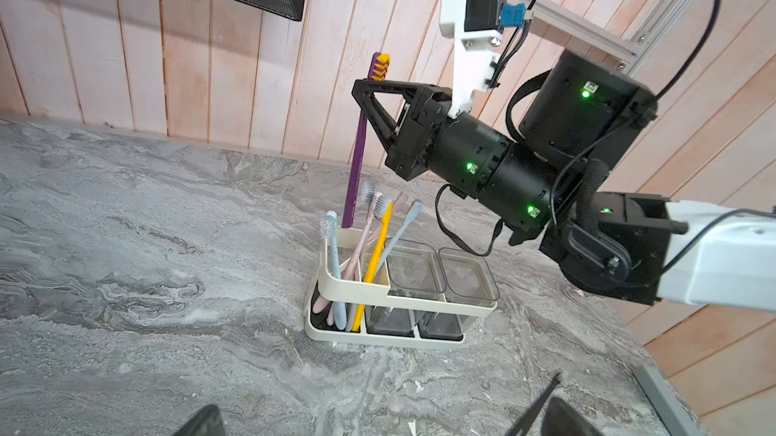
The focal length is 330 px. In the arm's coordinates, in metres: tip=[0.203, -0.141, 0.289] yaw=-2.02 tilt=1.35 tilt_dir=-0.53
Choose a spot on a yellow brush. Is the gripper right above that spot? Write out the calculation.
Yellow brush: at (376, 252)
Spot straight below the gripper: below the image
Gap right in the image ≈ 0.043 m
Gap up in the image ≈ 0.207 m
Image right, in the arm's axes = (cos(yaw), sin(yaw)) = (cos(-2.02), sin(-2.02)) = (-0.434, -0.901)
Image up, in the arm's axes = (-sin(yaw), cos(yaw)) = (0.901, -0.434)
Move = gap right × image right + gap up × image up = 0.043 × (-0.434, -0.901) + 0.207 × (0.901, -0.434) = (0.168, -0.129) m
Target = tip + move = (0.203, -0.141) + (0.168, -0.129) = (0.371, -0.270) m
Distance to move = √(0.168² + (-0.129)²) = 0.212 m
Lined up (within 0.02 m)? 0.212 ≥ 0.02, so no
